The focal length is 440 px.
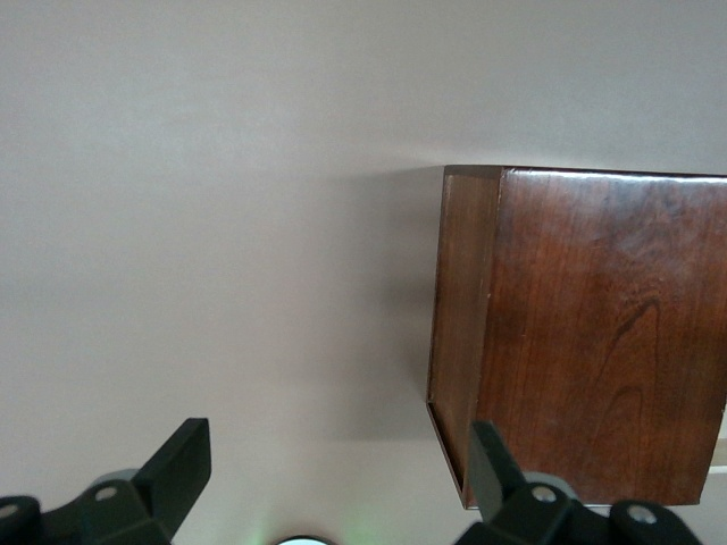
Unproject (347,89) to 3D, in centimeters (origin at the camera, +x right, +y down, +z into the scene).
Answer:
(-2.5, -23.3, 54.2)

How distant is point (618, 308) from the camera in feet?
1.333

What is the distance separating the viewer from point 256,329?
0.610 m

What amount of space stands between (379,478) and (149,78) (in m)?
0.639

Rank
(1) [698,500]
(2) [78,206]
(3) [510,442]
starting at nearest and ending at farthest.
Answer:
(3) [510,442] → (1) [698,500] → (2) [78,206]

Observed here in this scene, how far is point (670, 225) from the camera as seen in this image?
389 mm

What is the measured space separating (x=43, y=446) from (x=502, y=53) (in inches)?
32.60

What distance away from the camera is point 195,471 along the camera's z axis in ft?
0.456

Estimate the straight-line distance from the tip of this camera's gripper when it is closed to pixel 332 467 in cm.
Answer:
55.7

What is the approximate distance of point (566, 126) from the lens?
57.0 cm

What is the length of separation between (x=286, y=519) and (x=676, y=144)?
786 millimetres

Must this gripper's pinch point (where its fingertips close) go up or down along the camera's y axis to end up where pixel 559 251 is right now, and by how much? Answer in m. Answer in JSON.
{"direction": "up", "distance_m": 0.085}

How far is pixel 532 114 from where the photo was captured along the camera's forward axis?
0.564 metres

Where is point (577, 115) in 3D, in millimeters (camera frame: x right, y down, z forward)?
(274, -211, 568)

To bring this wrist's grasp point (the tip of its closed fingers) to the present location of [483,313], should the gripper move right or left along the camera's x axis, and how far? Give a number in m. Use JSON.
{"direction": "right", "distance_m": 0.118}

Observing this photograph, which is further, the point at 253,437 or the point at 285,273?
the point at 253,437

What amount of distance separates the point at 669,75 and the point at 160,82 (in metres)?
0.641

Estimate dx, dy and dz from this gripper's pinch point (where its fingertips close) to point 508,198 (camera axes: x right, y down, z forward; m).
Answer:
(0.131, -0.130, 0.211)

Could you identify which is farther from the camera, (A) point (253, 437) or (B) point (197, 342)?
(A) point (253, 437)

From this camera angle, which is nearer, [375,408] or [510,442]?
[510,442]

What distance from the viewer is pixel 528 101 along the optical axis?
1.835 ft

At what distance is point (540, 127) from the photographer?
1.864 feet

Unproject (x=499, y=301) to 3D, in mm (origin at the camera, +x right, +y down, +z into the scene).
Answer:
(119, 22, 398)

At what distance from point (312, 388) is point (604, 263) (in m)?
0.418

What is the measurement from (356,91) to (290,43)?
0.095m

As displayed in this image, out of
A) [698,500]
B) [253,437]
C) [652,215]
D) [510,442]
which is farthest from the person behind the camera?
[253,437]

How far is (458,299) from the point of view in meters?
0.490
